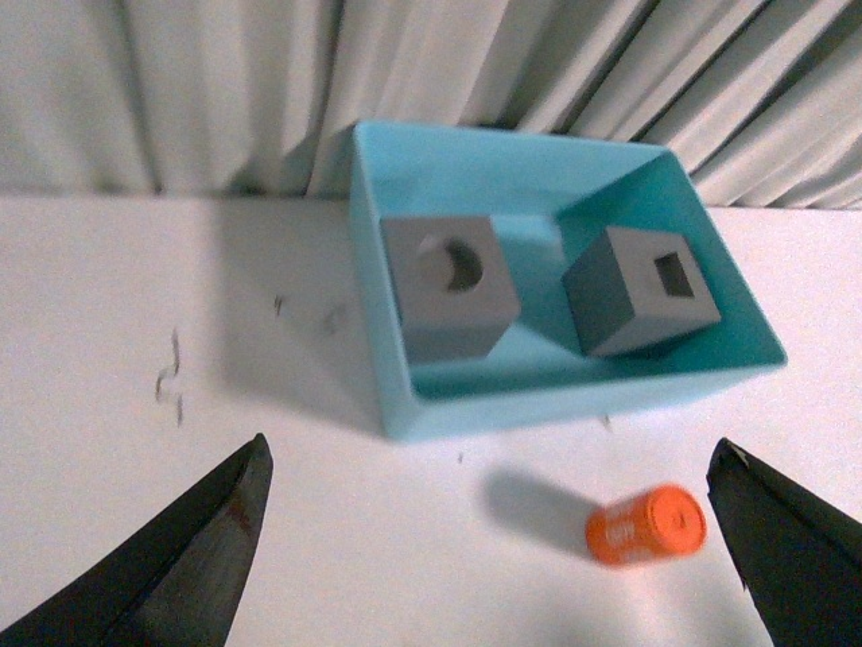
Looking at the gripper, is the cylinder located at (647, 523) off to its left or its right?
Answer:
Right.
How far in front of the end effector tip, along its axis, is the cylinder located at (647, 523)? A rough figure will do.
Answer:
16 cm.
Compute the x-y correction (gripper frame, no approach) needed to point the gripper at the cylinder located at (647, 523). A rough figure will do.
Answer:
Right 13 cm, down 21 cm.
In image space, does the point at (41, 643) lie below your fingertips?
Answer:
Yes.
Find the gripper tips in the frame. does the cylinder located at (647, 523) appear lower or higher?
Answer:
Lower.
